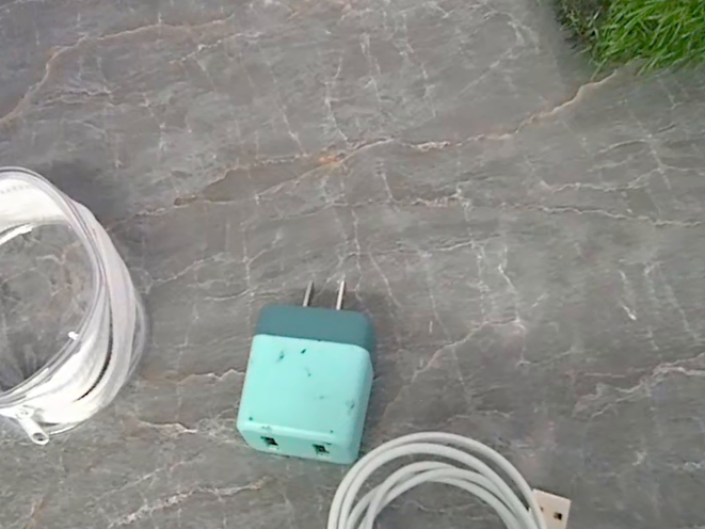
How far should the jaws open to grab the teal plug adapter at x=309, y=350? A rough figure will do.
Approx. 42 mm.
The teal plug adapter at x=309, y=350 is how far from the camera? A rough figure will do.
Approx. 246 mm.
